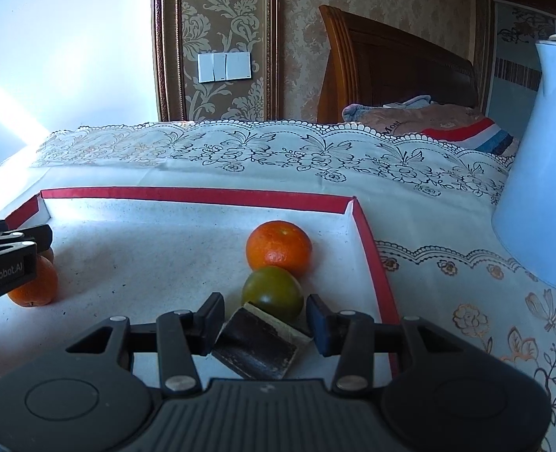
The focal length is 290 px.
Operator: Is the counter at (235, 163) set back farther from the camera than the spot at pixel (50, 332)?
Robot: yes
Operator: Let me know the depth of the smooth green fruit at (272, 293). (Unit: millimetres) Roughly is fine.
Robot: 140
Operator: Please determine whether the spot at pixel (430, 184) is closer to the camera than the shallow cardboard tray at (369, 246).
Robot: no
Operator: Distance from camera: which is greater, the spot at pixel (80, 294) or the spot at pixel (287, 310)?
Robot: spot at pixel (80, 294)
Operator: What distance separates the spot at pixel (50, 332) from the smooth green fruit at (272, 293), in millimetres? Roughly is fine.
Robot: 152
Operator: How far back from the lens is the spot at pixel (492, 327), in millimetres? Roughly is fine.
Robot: 154
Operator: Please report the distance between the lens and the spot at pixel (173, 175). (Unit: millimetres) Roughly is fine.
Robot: 331
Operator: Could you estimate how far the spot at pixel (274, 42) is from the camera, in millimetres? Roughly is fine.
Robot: 837
